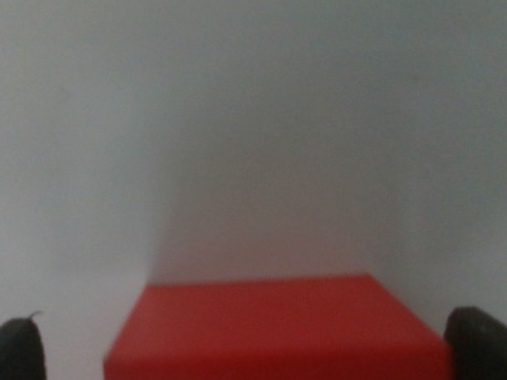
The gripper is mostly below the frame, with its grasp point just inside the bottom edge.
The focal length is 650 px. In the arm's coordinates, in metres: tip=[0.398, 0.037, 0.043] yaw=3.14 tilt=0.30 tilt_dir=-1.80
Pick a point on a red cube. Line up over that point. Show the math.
Red cube: pixel (271, 362)
Spot straight below the gripper: (241, 367)
Gap right in the picture ≈ 0.003 m
Gap up in the picture ≈ 0.005 m
Picture right, in the arm's axes = (cos(yaw), sin(yaw)) = (cos(3.14), sin(3.14)) = (-1.000, 0.002)
Picture up, in the arm's axes = (-sin(yaw), cos(yaw)) = (-0.002, -1.000)
Move = gap right · picture right + gap up · picture up = 0.003 · (-1.000, 0.002) + 0.005 · (-0.002, -1.000) = (-0.003, -0.005) m
New position = tip + move = (0.398, 0.037) + (-0.003, -0.005) = (0.395, 0.032) m
Length of the move = √((-0.003)² + (-0.005)²) = 0.006 m
Lined up to begin with (within 0.02 m)? 0.006 < 0.02, so yes
